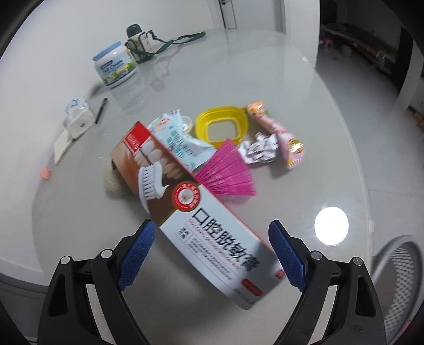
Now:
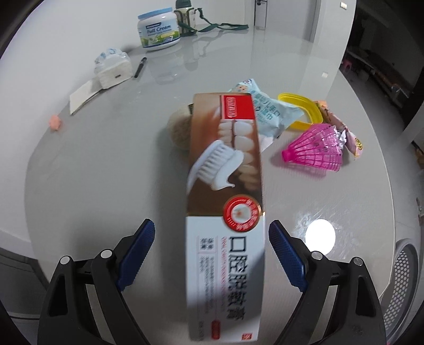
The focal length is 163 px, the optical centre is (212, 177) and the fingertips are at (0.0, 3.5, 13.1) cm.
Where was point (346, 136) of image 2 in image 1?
[277, 140]
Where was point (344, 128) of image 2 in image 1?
[274, 131]
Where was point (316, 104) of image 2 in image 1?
[245, 110]
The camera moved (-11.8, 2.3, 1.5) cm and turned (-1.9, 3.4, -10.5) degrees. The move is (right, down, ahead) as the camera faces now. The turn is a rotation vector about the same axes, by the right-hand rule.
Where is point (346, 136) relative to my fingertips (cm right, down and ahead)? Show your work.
Same point in image 1: (277, 140)
Lens distortion: too large to triangulate
Depth: about 16.8 cm
Right of the camera: about 19.2 cm
Down from the camera: about -6.0 cm
Offset = (right, down, depth) - fingertips = (19.2, -6.0, 16.8) - (0.0, 3.5, 13.1) = (19.2, -9.5, 3.7) cm
Between the fingers? no
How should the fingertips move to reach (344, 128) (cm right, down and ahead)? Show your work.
Same point in image 1: (274, 131)
Lens distortion: too large to triangulate
Depth: about 17.1 cm
Right of the camera: about 19.3 cm
Down from the camera: about -7.2 cm
Offset = (right, down, depth) - fingertips = (19.3, -7.2, 17.1) - (0.0, 3.5, 13.1) = (19.3, -10.7, 4.0) cm
Between the fingers? no
